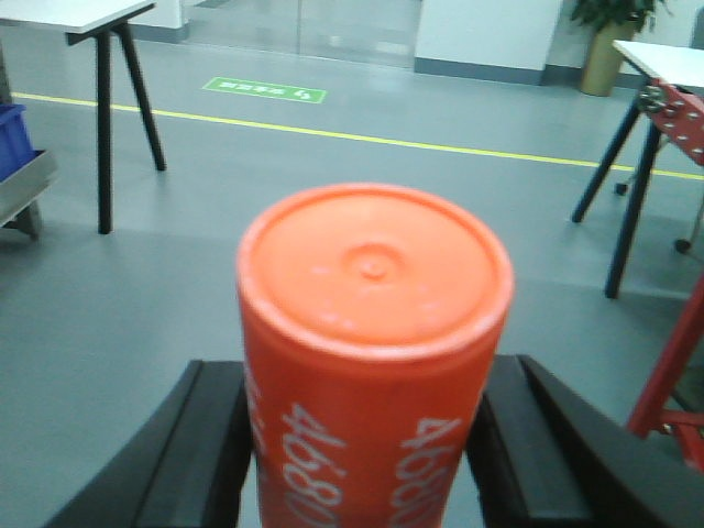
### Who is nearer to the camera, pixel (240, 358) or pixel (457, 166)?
pixel (240, 358)

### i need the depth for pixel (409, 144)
2.91 m

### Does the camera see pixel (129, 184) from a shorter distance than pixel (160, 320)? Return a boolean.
false

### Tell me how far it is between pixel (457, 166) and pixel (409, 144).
0.33 m

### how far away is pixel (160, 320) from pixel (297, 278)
1.64 m

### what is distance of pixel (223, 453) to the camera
0.08 m

